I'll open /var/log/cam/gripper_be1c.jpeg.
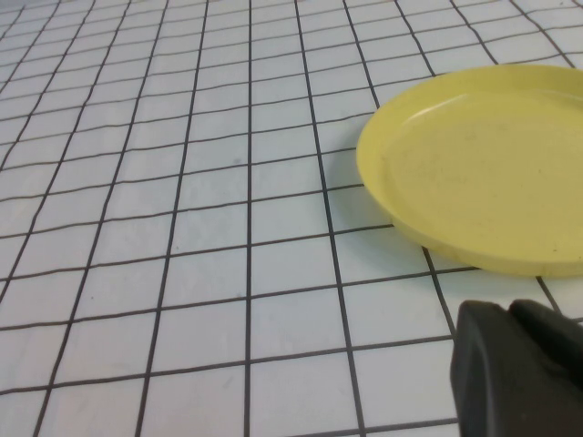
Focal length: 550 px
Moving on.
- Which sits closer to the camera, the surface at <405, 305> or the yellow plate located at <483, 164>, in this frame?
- The surface at <405, 305> is the nearer one.
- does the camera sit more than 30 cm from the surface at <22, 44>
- yes
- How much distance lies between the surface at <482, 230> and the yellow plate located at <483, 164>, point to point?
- Close to 5.8 cm.
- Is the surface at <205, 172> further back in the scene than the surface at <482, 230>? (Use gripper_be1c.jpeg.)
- yes
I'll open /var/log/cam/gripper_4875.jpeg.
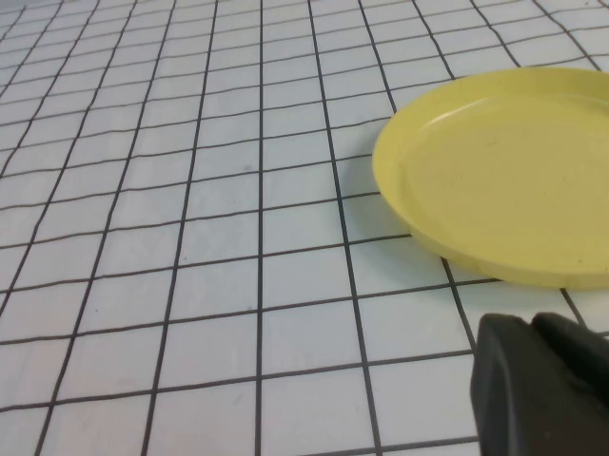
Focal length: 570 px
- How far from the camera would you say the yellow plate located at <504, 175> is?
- I'd estimate 33.0 cm.
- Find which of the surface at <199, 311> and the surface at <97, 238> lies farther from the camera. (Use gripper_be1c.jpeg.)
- The surface at <97, 238> is farther.
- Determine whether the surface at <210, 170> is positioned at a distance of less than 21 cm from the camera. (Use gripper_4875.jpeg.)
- no
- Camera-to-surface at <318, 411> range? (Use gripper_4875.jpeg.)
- I'd estimate 24.1 cm.
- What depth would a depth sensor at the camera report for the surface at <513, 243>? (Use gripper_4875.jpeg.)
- It's about 29.0 cm away.
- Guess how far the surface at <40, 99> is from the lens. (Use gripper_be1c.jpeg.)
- It's about 50.5 cm away.
